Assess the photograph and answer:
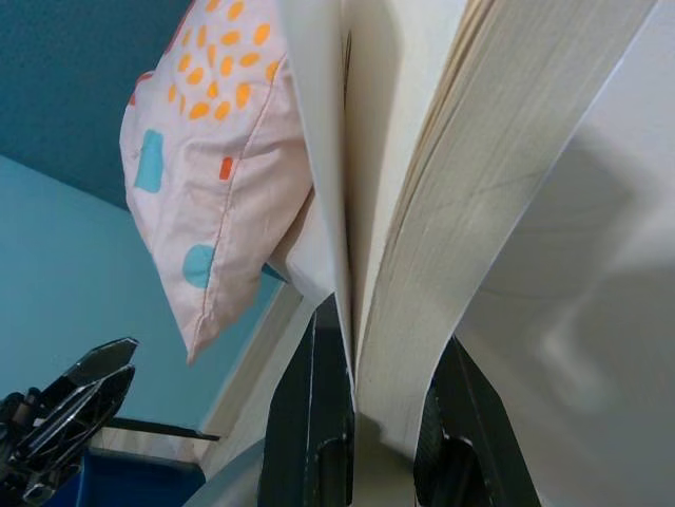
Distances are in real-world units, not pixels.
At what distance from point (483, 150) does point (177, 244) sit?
0.967 feet

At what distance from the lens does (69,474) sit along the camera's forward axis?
10.03 inches

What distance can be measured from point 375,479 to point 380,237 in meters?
0.045

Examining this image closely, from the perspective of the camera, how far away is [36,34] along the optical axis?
57.2cm

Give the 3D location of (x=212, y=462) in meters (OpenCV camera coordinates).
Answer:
(-0.295, 0.505, 1.017)

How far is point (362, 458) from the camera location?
0.242 feet

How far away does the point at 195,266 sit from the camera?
1.035ft

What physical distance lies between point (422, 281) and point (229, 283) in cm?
28.0

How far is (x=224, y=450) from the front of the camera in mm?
1006

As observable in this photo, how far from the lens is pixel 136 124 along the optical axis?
1.319 ft

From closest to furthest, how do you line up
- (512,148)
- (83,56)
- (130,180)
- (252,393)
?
(512,148), (130,180), (83,56), (252,393)

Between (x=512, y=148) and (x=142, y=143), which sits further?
(x=142, y=143)

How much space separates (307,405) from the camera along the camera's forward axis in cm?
6.8

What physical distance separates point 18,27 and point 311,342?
70.2 centimetres

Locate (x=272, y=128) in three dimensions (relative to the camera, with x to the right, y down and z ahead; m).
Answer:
(-0.047, -0.087, 0.312)

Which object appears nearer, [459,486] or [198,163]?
[459,486]

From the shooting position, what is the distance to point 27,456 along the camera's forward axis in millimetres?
243

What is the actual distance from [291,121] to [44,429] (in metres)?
0.248

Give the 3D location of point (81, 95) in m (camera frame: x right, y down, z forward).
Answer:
(-0.365, -0.218, 0.614)

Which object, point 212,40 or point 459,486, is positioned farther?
point 212,40

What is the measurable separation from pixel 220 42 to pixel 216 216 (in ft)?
0.442

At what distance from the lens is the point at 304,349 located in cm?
7.9

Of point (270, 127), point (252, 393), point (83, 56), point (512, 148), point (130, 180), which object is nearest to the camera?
point (512, 148)
